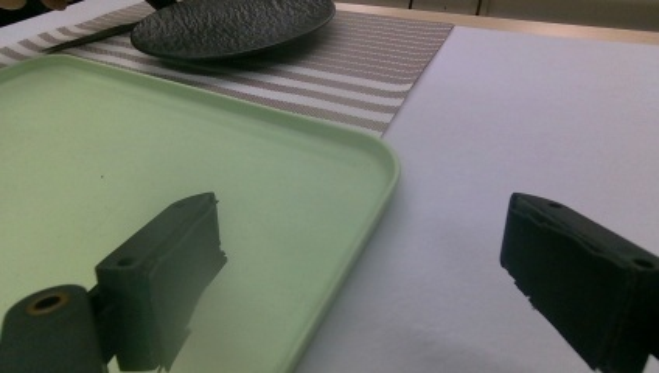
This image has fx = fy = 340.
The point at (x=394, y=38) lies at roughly 33 cm from the camera.
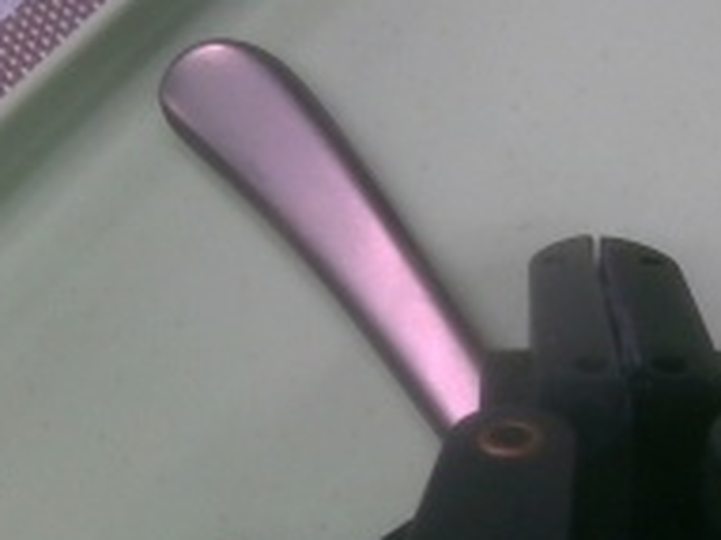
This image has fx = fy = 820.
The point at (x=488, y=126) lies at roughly 12 cm from the camera.
